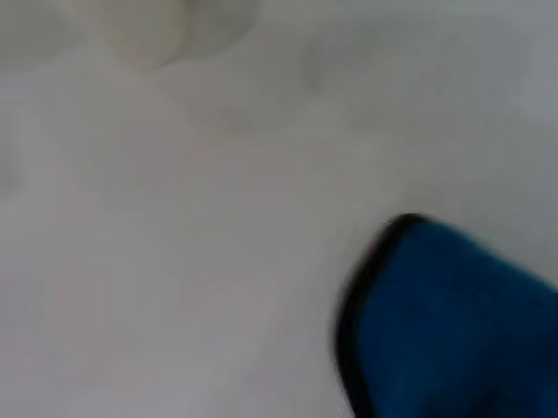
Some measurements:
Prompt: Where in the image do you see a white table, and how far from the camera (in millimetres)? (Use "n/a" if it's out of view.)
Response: (174, 260), 229 millimetres

